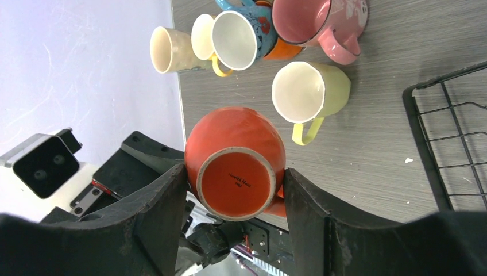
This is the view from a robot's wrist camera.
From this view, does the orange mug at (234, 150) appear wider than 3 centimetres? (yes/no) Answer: Yes.
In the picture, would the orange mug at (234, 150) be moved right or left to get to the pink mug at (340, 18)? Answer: Right.
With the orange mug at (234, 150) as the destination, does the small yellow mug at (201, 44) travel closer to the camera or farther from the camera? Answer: Closer.
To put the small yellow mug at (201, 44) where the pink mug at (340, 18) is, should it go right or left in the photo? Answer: Right.
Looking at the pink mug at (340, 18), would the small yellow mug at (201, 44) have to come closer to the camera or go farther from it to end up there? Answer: Closer.
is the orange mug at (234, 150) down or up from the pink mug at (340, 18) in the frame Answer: Down.
